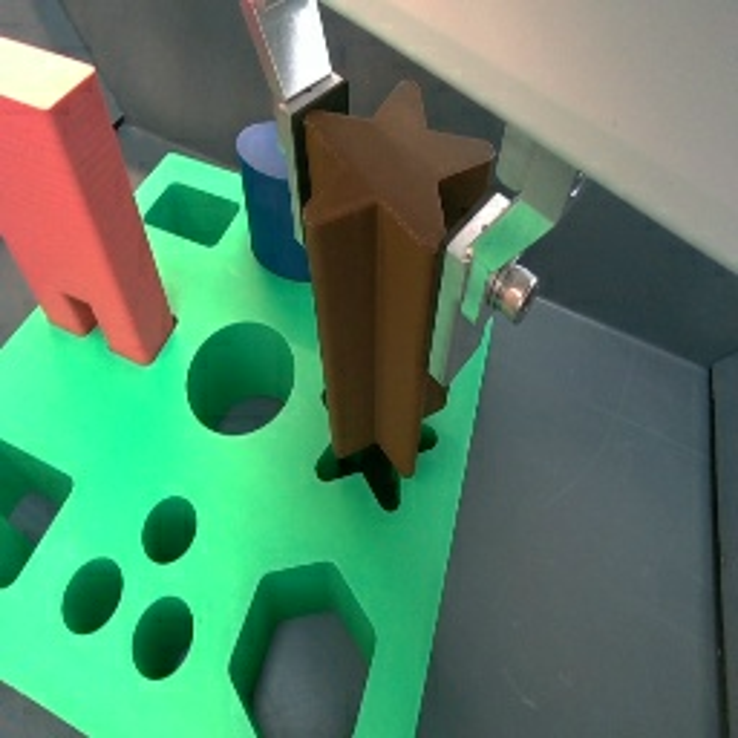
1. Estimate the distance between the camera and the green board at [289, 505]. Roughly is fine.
About 189 millimetres
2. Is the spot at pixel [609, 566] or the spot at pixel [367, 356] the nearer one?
The spot at pixel [367, 356]
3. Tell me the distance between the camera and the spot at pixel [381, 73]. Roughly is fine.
About 306 millimetres
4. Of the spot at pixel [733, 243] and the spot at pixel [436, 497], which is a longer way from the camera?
The spot at pixel [436, 497]
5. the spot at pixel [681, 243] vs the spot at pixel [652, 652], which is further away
The spot at pixel [681, 243]
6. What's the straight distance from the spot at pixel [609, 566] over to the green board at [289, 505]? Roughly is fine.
About 169 millimetres
